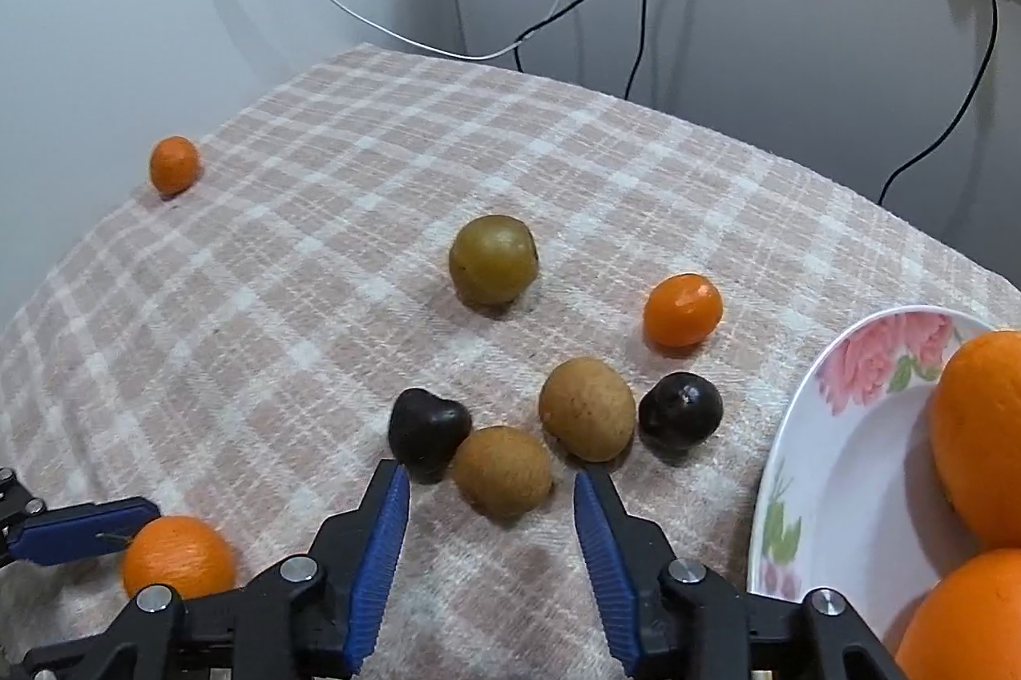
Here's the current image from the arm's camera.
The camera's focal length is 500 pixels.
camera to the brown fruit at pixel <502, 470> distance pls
About 12.7 centimetres
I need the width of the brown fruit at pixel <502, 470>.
About 2.9 centimetres
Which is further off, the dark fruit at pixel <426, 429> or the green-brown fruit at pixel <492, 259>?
The green-brown fruit
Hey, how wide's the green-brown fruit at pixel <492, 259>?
About 3.2 centimetres
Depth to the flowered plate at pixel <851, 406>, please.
About 11.7 centimetres
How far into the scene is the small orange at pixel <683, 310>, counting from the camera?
About 15.1 centimetres
